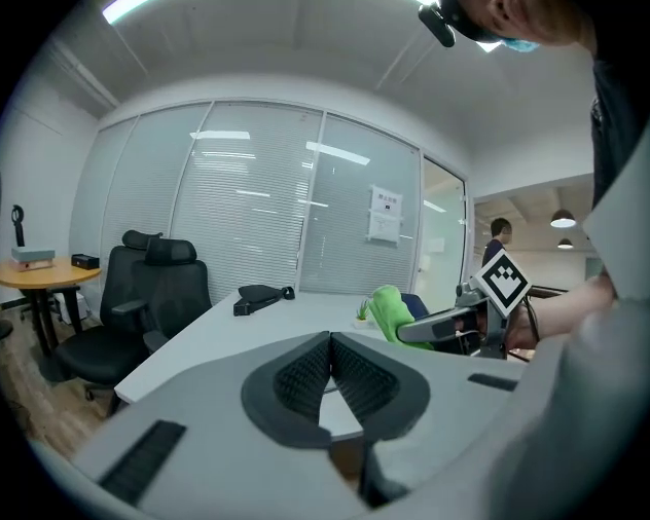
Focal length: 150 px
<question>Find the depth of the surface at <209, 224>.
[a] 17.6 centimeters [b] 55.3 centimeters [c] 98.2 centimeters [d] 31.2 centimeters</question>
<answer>[c]</answer>
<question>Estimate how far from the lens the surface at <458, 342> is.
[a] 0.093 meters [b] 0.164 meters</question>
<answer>[b]</answer>
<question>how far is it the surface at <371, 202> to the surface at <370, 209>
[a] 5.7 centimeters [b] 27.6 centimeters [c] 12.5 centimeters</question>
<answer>[a]</answer>
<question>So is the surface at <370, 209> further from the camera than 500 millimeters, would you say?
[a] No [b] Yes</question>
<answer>[b]</answer>
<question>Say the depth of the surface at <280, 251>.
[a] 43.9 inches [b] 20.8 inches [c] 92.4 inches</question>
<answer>[a]</answer>
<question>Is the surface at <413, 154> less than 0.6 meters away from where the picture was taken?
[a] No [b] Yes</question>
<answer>[a]</answer>
